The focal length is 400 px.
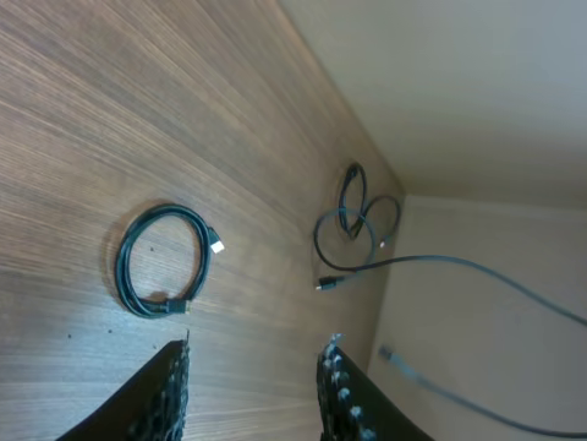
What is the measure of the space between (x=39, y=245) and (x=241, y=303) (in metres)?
0.267

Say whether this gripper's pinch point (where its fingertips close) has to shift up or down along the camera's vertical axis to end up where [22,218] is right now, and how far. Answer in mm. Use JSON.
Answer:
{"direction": "up", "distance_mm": 35}

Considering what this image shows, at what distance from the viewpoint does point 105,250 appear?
327 millimetres

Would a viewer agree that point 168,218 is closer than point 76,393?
No

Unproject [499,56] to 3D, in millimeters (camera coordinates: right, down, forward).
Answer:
(256, -204, 515)

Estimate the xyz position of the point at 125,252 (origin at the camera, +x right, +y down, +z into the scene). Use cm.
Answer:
(-14.9, 2.9, 33.9)

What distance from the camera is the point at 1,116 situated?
0.249 metres

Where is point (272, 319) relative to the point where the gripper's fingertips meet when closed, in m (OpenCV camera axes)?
(-0.022, 0.107, 0.472)

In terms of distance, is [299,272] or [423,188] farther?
[423,188]

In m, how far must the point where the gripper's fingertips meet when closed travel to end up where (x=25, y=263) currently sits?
0.257

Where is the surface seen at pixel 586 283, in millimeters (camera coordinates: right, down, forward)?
(578, 125, 832)

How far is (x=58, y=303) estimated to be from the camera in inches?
11.64

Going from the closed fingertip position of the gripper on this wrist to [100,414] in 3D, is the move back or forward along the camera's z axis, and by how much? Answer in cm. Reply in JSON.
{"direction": "back", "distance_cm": 3.8}

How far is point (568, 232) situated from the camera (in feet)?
2.862

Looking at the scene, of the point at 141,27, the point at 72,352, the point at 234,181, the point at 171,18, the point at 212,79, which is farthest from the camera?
the point at 234,181

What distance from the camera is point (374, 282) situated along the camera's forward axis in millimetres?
917

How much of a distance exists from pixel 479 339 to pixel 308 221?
51.8 centimetres

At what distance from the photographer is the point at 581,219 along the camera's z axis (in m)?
0.871

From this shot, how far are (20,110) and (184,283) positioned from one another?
0.222 m

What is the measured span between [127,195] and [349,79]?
41.9cm

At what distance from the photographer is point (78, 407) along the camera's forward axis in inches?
12.60

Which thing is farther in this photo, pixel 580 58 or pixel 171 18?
pixel 580 58

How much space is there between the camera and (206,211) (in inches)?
16.80

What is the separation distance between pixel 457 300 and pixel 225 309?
63.8 cm

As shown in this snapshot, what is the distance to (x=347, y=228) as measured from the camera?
75.0cm

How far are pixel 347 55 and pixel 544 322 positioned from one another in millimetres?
669

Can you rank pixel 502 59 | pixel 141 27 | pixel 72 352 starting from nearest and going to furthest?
pixel 72 352 → pixel 141 27 → pixel 502 59
